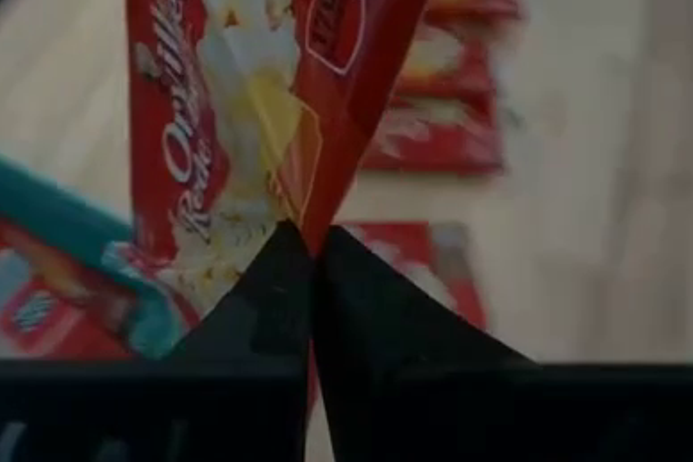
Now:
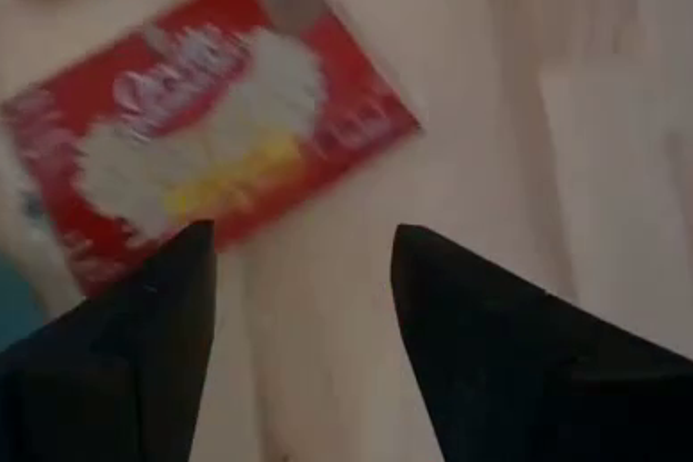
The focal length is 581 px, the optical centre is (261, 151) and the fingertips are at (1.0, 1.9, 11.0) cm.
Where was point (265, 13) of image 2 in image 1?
[430, 256]
